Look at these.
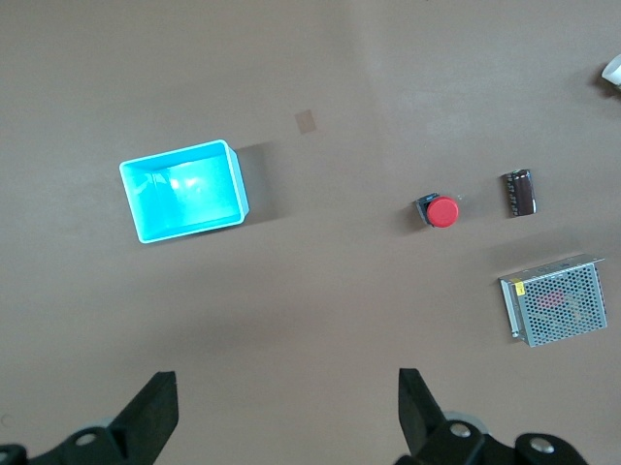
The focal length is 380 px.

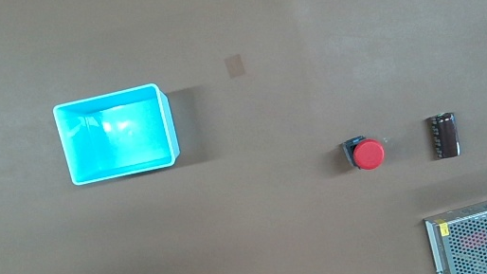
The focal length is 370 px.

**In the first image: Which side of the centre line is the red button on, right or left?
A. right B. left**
A

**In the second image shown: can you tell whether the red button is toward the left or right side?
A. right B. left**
A

